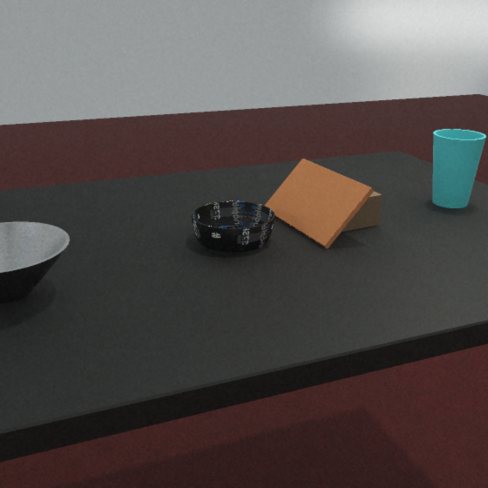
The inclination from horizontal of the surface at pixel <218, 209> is 83°.
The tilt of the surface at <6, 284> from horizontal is 50°.
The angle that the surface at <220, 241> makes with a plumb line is 15°.
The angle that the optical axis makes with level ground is 22°.
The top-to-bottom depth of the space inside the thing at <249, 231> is 3 centimeters.
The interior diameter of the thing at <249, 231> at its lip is 11 centimeters.
